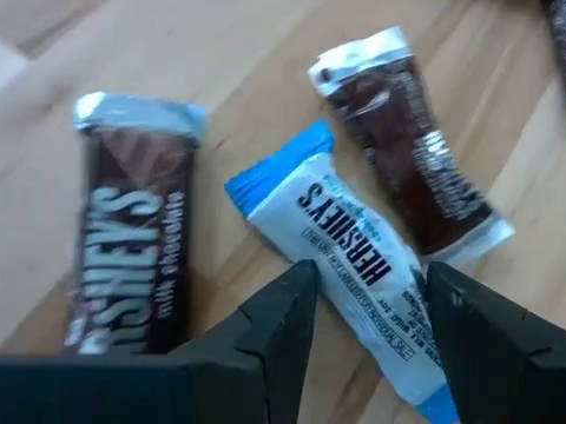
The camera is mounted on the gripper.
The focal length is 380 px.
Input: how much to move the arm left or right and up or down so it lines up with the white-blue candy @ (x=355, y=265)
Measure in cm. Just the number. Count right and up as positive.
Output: -0.6, +0.7
